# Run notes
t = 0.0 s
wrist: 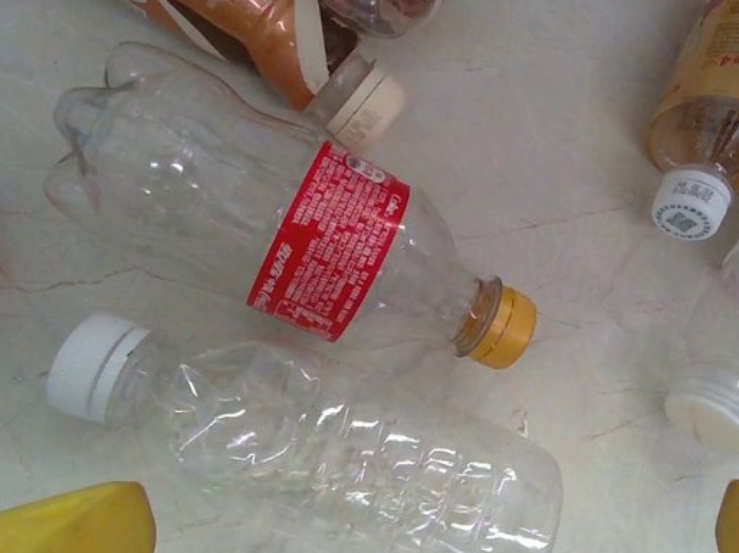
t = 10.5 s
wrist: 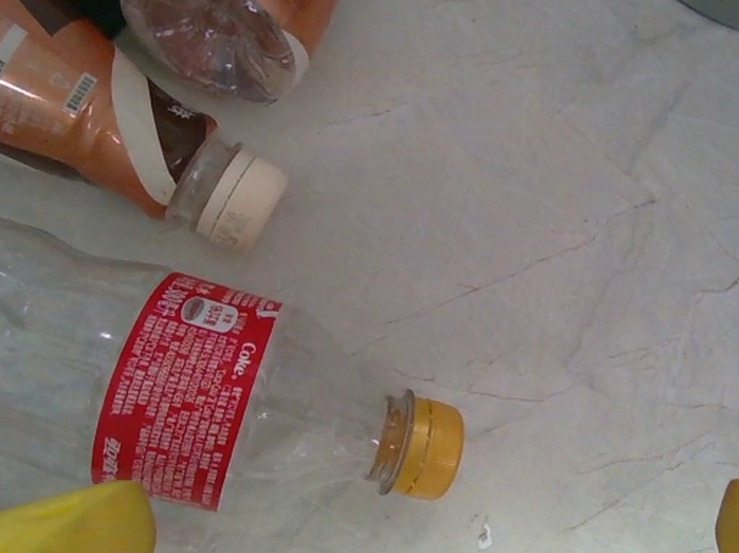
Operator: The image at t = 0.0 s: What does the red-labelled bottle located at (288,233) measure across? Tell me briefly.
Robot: About 5.7 cm, judging by the image.
